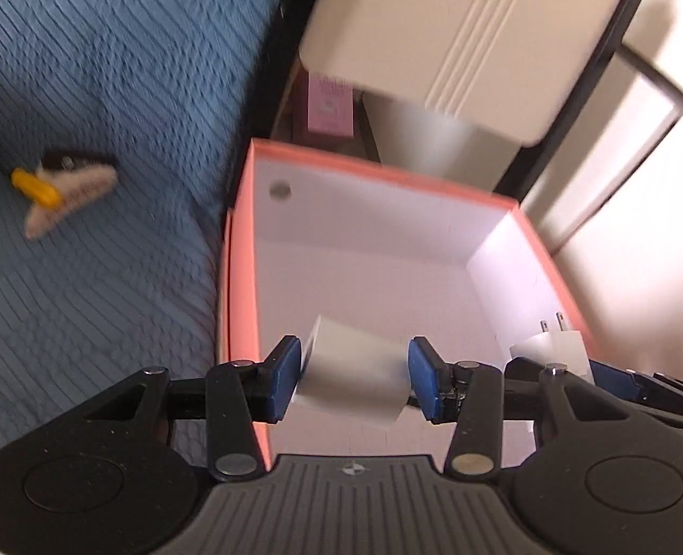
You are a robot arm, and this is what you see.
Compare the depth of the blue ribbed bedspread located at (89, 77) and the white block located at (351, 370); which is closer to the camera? In the depth comparison of the blue ribbed bedspread located at (89, 77) and the white block located at (351, 370), the closer one is the white block.
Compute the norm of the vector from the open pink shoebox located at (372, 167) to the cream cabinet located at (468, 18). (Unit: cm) Taking depth into account, the open pink shoebox located at (372, 167) and the cream cabinet located at (468, 18) are 16.7 centimeters apart.
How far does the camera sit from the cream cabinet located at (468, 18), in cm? From where the picture was taken, the cream cabinet located at (468, 18) is about 28.0 centimeters away.
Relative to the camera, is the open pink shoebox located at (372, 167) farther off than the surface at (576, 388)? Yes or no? Yes.
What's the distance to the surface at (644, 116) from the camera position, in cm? The surface at (644, 116) sits 35.6 centimeters from the camera.
